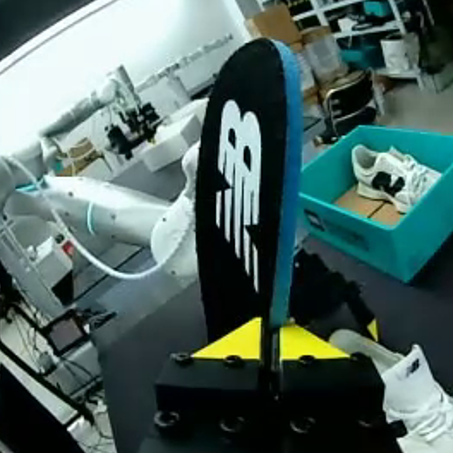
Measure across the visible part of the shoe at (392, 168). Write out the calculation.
True size ≈ 11.9 cm
Edges: (380, 198), (400, 152)
Size in the image = sqrt((400 - 380)^2 + (198 - 152)^2) = 50 px
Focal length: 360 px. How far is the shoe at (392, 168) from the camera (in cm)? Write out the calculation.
Distance = focal length * true size / size in the image = 360 * 11.9 / 50 = 85.7 cm
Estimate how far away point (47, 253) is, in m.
2.309
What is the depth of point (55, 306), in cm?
183.5
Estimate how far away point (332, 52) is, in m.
3.011
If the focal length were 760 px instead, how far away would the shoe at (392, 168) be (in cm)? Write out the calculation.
Distance = focal length * true size / size in the image = 760 * 11.9 / 50 = 180.9 cm
